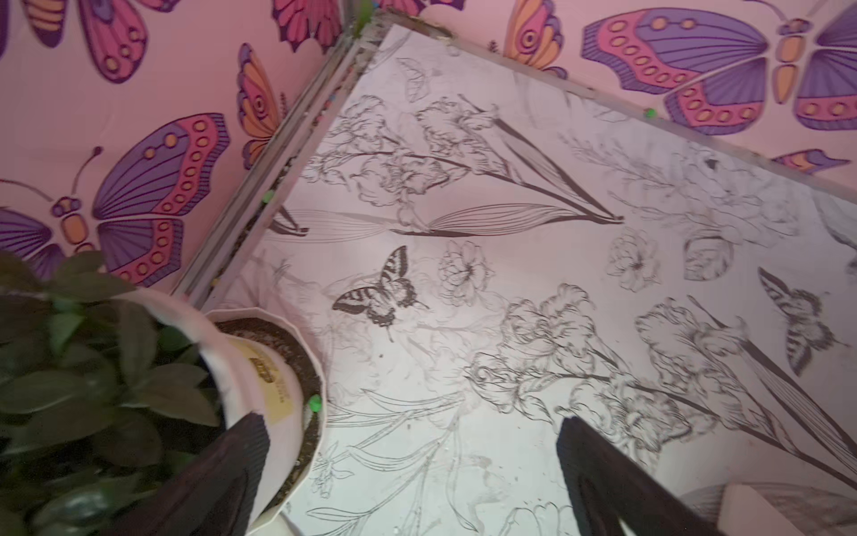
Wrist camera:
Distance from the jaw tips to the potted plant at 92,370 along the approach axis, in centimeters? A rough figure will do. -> 2
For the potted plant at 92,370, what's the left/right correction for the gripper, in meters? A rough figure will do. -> left by 0.12
